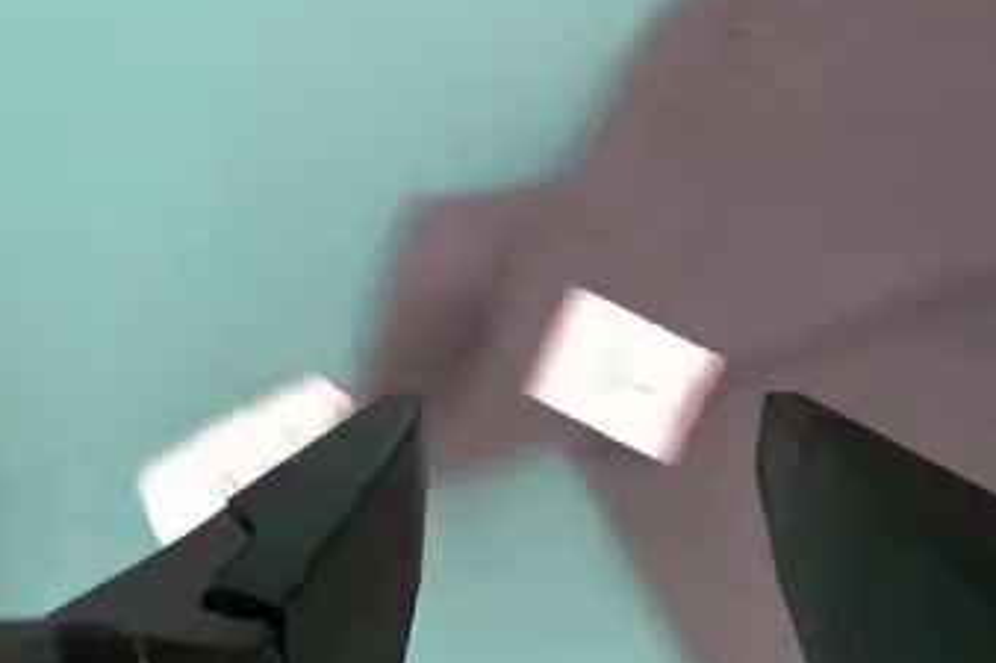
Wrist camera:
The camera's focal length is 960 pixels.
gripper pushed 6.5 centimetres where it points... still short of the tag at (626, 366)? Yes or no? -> Yes.
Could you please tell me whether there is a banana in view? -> No, there is no banana in view.
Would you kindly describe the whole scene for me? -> Two dark gripper fingers reach in from the lower part of the view over a pale teal surface. Two bright white, roughly rectangular objects lie below, one between the fingers and one partly hidden behind the left finger. A large brownish-grey shadow or dark area covers much of the right side.
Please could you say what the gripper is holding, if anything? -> Nothing; it appears empty.
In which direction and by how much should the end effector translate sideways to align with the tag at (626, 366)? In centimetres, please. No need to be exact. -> 2 centimetres to the right.
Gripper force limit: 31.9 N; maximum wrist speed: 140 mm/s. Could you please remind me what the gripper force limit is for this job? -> 31.9 N
